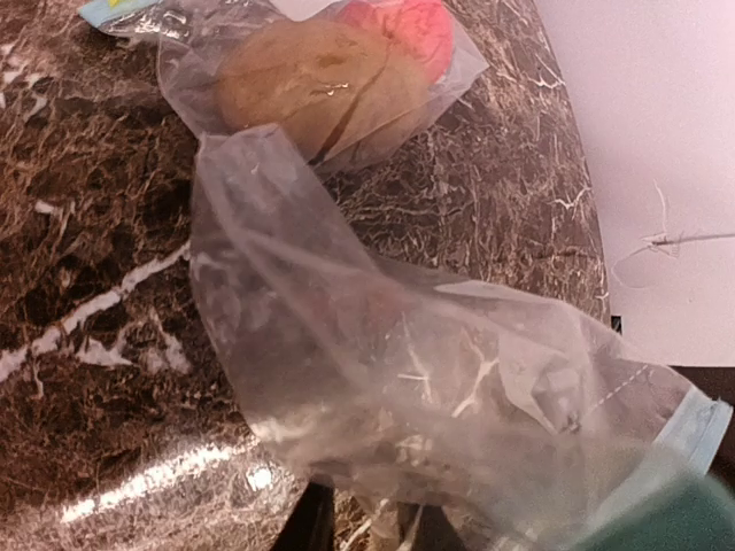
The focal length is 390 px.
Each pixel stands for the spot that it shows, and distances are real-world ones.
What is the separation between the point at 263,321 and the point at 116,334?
0.061 metres

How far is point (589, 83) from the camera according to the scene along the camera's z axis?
535 mm

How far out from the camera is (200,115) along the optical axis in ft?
0.409

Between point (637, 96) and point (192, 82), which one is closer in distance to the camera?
point (192, 82)

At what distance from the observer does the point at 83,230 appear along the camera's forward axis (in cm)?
11.6

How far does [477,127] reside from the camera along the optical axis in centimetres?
29.6

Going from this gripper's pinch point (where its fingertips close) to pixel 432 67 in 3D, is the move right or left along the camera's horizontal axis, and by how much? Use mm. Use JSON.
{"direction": "right", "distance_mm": 34}

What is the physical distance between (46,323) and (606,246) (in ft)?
2.404

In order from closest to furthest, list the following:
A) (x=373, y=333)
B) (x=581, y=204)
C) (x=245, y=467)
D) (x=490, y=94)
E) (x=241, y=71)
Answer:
(x=241, y=71)
(x=245, y=467)
(x=373, y=333)
(x=490, y=94)
(x=581, y=204)

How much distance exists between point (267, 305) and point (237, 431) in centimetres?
5.4

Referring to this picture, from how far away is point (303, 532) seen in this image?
6.3cm

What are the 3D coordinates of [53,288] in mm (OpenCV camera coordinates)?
(-104, 4, 107)

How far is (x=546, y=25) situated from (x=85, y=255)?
0.753 metres

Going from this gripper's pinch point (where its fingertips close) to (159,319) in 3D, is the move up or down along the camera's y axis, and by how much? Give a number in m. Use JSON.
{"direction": "up", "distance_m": 0.038}

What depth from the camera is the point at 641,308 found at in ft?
1.874

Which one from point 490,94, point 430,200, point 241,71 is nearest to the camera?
point 241,71

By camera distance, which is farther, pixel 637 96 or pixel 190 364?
pixel 637 96

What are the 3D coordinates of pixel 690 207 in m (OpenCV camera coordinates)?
(0.537, -0.112, 0.470)

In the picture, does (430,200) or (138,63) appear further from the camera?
(430,200)

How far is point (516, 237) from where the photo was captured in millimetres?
321

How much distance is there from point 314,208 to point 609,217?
60.8 cm

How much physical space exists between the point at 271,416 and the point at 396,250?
0.112 m

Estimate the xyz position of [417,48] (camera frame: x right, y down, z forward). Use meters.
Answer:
(0.028, -0.105, 0.160)

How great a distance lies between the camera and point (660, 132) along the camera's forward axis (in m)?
0.476

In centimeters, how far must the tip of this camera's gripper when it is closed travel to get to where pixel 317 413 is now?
7.7

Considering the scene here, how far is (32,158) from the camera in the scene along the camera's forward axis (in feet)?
0.337

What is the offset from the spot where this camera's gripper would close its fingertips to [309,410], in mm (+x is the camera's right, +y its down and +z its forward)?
(-23, 4, 72)
